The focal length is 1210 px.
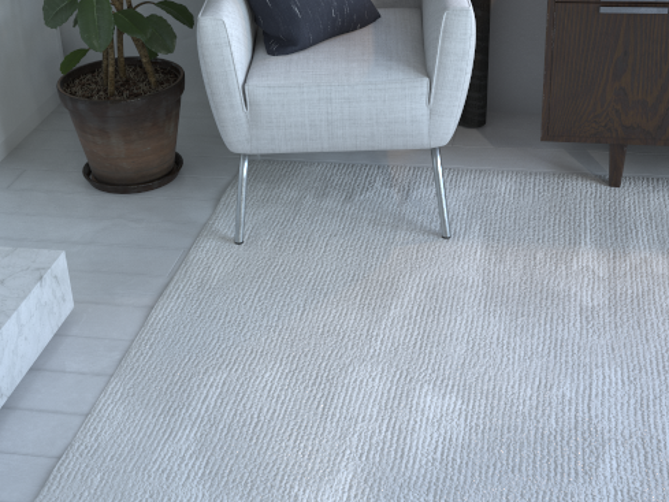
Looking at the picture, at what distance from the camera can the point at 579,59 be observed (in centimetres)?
277

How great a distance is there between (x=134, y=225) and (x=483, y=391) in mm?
1049

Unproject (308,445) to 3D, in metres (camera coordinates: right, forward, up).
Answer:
(-0.05, 2.09, -0.34)

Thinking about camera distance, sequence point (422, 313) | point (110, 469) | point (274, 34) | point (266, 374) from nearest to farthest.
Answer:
point (110, 469)
point (266, 374)
point (422, 313)
point (274, 34)

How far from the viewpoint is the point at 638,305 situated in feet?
8.04

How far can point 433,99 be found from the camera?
2.59 meters

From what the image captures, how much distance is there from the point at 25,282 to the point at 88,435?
1.21 feet

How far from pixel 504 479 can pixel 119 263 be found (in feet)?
3.62

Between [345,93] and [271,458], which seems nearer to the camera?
[271,458]

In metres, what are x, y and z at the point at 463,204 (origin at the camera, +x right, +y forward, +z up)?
(0.30, 2.89, 0.11)

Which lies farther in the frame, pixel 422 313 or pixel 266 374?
pixel 422 313

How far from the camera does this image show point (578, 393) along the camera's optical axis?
7.18ft

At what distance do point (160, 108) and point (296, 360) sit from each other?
891 mm

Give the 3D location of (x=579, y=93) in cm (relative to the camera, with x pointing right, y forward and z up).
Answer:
(56, 281, 36)

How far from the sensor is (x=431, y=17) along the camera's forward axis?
261cm

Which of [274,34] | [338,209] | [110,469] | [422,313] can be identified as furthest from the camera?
[338,209]

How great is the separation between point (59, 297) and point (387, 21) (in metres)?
1.03

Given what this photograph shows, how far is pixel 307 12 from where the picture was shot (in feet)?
8.80

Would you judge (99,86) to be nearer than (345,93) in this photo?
No

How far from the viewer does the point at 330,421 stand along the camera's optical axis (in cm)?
215

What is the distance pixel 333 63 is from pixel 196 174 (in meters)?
0.62

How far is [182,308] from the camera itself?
2510mm

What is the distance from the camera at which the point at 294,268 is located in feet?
8.70
